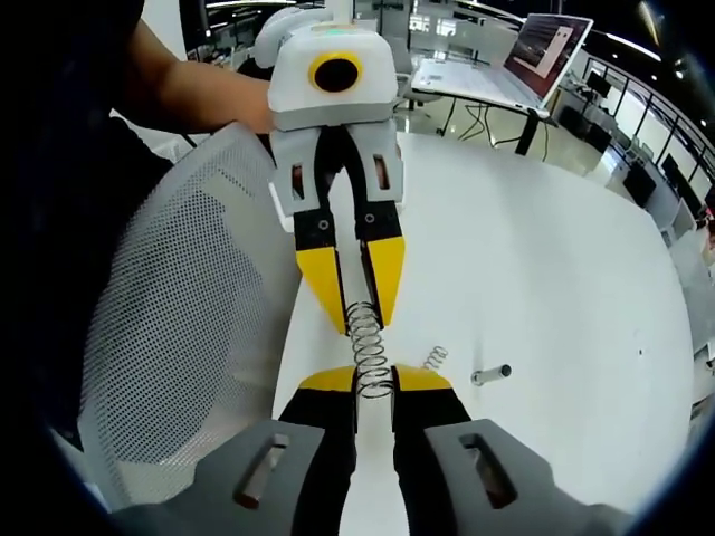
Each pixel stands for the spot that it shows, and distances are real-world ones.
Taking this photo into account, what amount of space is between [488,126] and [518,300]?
2.73 meters

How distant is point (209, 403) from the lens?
0.17 meters

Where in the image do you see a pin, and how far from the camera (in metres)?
(488, 374), 0.177 metres

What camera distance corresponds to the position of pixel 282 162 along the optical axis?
0.12m

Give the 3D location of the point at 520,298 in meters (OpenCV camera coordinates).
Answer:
(0.192, 0.044, 0.253)

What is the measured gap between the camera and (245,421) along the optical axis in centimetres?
19.8

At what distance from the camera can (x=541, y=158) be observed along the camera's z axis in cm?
201.6

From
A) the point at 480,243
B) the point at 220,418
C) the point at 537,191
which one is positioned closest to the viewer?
the point at 220,418

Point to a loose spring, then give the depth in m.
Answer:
[434, 357], 0.220 m

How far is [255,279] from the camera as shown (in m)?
0.26

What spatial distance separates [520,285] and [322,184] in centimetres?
26.9

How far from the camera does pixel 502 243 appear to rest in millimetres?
300

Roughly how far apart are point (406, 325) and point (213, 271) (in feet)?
0.67

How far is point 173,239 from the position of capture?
0.16 metres

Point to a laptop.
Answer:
[541, 60]

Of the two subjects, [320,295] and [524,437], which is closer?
[320,295]

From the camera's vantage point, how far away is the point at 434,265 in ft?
0.92

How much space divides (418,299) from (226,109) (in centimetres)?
29.9

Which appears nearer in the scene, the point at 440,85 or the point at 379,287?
the point at 379,287

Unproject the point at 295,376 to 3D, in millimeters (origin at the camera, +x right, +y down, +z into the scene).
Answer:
(-72, 114, 212)
